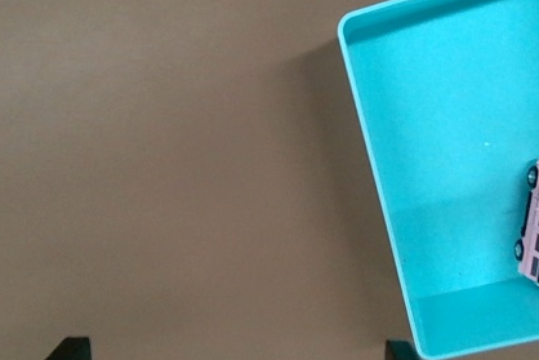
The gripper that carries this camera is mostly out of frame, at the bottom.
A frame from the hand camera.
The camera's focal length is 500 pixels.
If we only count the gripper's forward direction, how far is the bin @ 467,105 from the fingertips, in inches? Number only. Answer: 13.2
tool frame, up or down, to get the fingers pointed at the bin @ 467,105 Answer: up
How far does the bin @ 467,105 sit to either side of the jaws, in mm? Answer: 201 to the right
